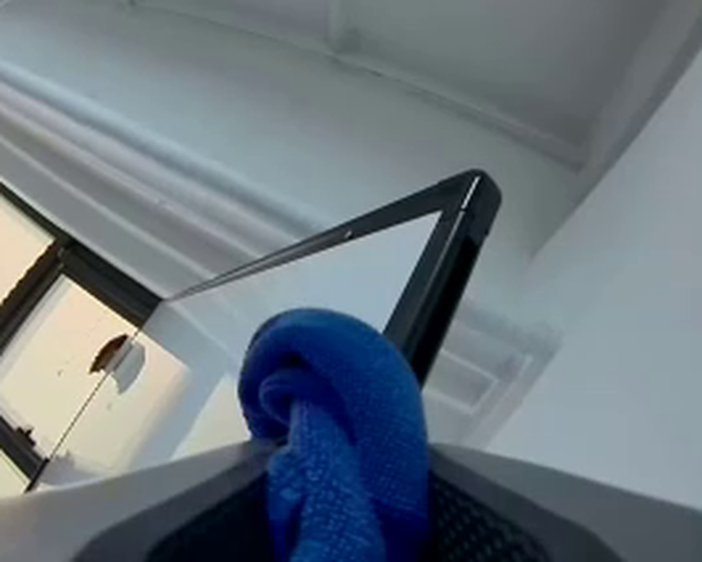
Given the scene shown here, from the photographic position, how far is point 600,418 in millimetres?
579

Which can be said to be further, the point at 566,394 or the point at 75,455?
the point at 75,455

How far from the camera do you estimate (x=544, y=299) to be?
1160 mm

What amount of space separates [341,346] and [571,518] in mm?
60

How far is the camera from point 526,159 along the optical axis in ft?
5.687

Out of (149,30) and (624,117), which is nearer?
(624,117)

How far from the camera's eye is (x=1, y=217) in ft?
6.222

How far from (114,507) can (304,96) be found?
1.982 m

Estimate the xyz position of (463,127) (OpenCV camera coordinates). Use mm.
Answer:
(540, -728, 1784)

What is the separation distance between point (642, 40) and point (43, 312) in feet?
9.841

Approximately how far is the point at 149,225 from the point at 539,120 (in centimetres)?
192.1

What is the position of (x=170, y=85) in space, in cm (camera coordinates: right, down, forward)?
(-93.4, -99.0, 179.9)

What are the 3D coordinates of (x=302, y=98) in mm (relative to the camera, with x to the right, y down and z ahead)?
(-238, -877, 1797)

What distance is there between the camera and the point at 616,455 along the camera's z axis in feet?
1.597

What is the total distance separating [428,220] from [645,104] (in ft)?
5.099

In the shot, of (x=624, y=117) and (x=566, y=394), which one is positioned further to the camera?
(x=624, y=117)

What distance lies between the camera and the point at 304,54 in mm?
1944

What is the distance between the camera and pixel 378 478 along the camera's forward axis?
85 millimetres

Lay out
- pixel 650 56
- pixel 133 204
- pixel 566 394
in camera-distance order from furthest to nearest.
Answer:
pixel 133 204
pixel 650 56
pixel 566 394

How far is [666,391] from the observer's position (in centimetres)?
44.5

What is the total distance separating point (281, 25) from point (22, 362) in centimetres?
225.5

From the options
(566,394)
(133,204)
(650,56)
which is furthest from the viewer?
(133,204)

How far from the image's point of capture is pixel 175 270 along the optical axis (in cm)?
156.4
